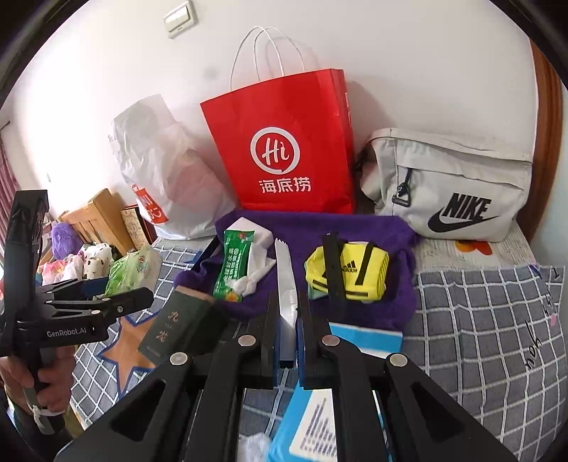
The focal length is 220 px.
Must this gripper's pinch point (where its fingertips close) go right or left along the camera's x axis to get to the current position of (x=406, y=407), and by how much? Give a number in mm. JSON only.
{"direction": "right", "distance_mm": 33}

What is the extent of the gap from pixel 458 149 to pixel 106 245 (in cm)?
150.3

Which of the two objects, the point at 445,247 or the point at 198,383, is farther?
the point at 445,247

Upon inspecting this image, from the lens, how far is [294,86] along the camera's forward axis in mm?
252

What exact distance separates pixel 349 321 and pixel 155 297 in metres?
0.36

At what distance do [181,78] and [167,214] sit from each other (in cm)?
33.3

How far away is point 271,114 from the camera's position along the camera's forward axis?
29.0cm

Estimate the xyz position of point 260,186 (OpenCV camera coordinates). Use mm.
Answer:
(-53, -102, 393)

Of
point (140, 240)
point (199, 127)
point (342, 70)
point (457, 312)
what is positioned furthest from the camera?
point (140, 240)

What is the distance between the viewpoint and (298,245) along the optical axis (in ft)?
1.24

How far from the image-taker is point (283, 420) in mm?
145

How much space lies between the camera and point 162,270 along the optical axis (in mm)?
416

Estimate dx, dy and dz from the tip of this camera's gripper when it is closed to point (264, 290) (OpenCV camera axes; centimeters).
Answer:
(-3.8, 3.7, 19.3)

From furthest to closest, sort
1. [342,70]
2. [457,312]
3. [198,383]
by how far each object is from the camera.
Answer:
[342,70] → [457,312] → [198,383]

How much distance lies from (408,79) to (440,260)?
0.33 meters

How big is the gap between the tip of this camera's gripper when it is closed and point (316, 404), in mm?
108

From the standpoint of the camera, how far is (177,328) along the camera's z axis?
0.763 ft

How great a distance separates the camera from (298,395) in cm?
16.0

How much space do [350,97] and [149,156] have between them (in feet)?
1.26

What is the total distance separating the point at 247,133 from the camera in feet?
1.05

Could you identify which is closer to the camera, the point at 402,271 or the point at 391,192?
the point at 402,271

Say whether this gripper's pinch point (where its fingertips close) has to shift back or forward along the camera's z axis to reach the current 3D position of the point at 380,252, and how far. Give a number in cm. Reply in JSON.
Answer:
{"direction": "forward", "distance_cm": 11.4}

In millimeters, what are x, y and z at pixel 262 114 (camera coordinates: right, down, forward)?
(-40, -195, 293)

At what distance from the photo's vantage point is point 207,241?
45.5 centimetres

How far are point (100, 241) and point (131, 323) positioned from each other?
45.19 inches

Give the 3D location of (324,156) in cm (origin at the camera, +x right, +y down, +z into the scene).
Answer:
(5.6, -13.1, 31.6)
